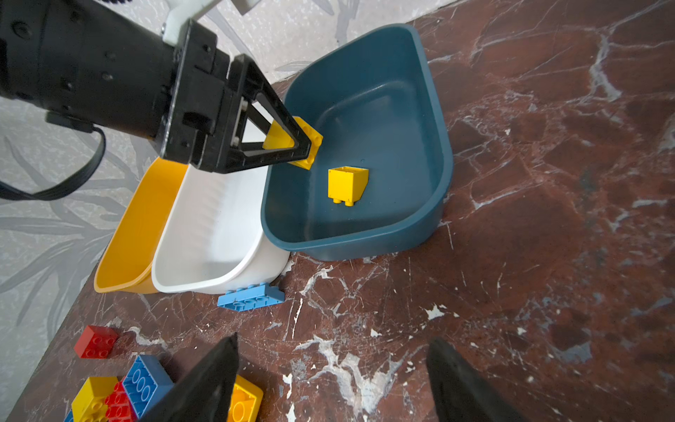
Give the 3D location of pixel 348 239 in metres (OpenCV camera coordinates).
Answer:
(0.014, 0.017, 0.165)

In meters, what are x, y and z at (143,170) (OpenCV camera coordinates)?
(-0.538, -0.115, 0.691)

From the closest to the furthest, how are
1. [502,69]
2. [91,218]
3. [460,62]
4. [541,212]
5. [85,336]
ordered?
1. [541,212]
2. [502,69]
3. [460,62]
4. [85,336]
5. [91,218]

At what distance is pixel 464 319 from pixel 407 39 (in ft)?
0.839

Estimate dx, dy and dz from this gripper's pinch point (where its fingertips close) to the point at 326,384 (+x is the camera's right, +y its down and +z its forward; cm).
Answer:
(-0.1, 8.1, 10.0)

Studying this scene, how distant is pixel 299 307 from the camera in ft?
0.780

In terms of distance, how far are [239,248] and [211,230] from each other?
63 mm

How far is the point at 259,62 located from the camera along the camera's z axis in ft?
1.701

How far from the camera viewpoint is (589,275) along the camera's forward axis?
149 mm

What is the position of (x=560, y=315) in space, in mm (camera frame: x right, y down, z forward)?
(145, 60, 148)

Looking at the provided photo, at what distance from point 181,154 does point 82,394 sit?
37.2 cm

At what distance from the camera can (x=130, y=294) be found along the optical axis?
0.407m

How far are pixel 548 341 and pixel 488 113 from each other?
0.187 metres

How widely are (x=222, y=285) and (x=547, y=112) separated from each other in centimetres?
32.4

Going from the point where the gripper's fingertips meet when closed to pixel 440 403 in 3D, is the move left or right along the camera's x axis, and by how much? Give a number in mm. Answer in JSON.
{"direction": "right", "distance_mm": 40}

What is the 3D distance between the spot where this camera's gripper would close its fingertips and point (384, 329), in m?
0.115

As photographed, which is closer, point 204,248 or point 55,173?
point 204,248

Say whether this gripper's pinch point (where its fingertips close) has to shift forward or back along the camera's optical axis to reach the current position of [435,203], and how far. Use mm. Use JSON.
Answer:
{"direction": "forward", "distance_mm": 54}

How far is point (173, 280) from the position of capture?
0.884 feet

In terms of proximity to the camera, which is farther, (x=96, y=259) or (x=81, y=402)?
(x=96, y=259)

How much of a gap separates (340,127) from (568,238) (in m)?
0.250

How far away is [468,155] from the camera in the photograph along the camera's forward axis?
22.3cm

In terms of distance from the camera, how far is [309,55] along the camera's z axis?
1.593 ft

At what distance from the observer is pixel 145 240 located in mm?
410

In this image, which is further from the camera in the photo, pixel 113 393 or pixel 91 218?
pixel 91 218

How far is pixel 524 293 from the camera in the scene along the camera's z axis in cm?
16.1

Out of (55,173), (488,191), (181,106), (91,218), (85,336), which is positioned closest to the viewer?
(181,106)
